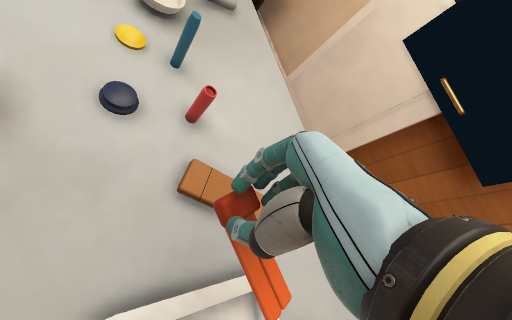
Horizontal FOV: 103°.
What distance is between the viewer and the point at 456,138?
1100mm

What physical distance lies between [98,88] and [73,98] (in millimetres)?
36

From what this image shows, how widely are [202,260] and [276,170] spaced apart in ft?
0.668

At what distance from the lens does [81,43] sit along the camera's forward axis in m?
0.314

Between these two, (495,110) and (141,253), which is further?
(495,110)

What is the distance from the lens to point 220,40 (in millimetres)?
521

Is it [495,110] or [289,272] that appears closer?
[289,272]

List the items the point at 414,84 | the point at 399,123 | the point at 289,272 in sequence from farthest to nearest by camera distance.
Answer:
the point at 399,123, the point at 414,84, the point at 289,272

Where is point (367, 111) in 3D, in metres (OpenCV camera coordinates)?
(0.774, -0.337, 1.412)

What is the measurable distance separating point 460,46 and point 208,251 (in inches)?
59.97

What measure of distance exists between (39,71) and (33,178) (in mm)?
148

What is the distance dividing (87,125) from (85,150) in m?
0.037

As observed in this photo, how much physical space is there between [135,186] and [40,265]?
4.67 inches

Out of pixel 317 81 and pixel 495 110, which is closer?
pixel 495 110

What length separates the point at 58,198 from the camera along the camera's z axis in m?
0.238

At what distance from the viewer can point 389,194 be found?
0.077 meters

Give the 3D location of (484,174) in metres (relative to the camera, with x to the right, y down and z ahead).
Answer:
(1.171, 0.074, 1.042)

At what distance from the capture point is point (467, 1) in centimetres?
100.8

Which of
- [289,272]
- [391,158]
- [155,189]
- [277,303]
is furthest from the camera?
[391,158]

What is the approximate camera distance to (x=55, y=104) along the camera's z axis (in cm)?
26.8

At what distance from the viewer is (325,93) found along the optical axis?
161.8cm

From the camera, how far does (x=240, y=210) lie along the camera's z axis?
199mm

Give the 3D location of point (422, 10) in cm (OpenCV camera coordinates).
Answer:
(93.2, -83.6, 113.8)
